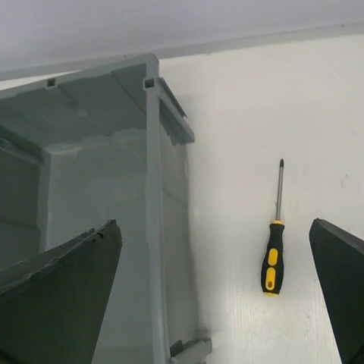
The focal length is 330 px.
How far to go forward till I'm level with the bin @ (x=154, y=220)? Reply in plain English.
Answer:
The gripper's remaining advance to be level with the bin @ (x=154, y=220) is 10.4 centimetres.
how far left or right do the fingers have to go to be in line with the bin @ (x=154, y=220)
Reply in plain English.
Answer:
To line the gripper up with the bin @ (x=154, y=220), it needs to move 6.5 centimetres left.
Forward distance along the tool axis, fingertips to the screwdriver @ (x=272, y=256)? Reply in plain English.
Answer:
The fingertips would come level with the screwdriver @ (x=272, y=256) after a forward move of 12.1 centimetres.
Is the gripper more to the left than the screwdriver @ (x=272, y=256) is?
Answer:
Yes.
